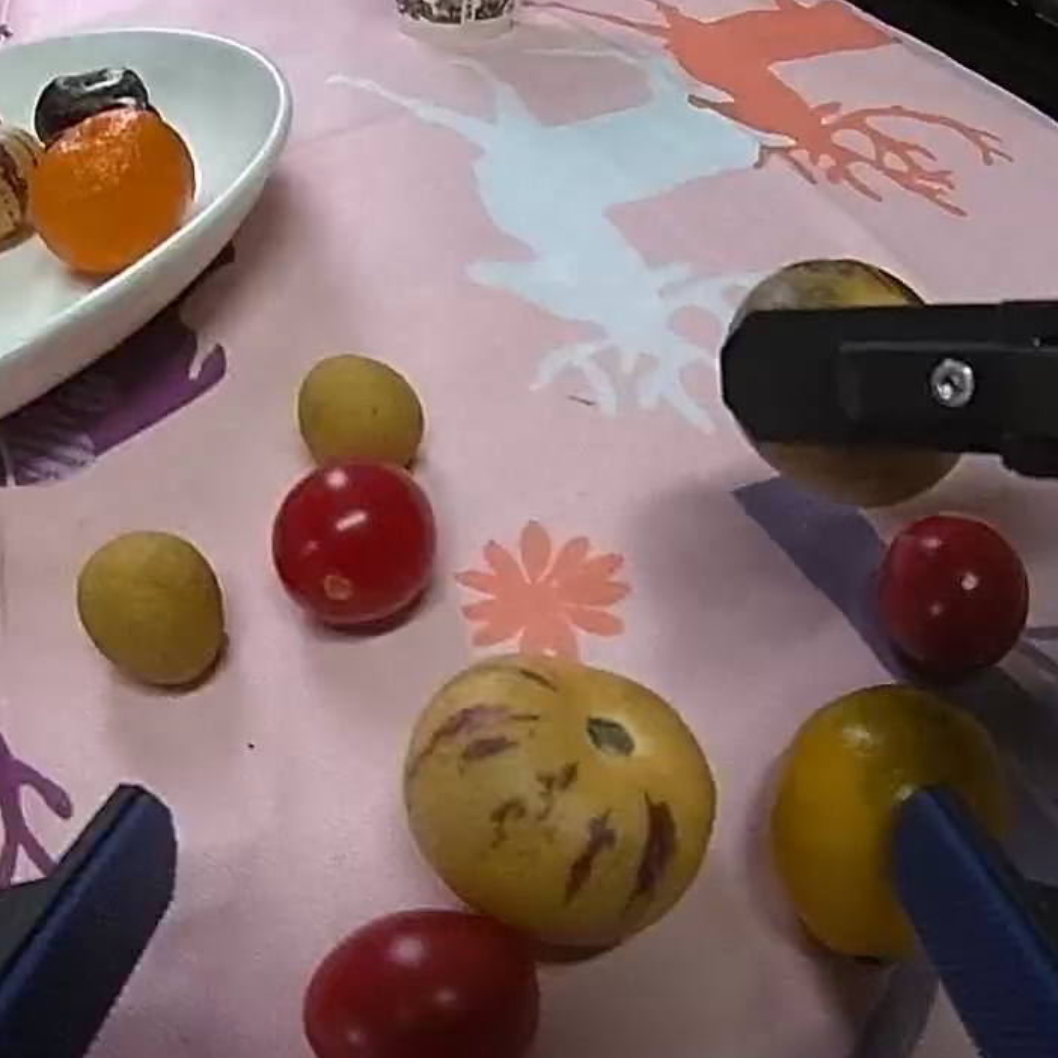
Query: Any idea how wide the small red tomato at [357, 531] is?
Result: 2.9 cm
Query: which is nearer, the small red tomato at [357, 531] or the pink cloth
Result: The small red tomato is the nearer one.
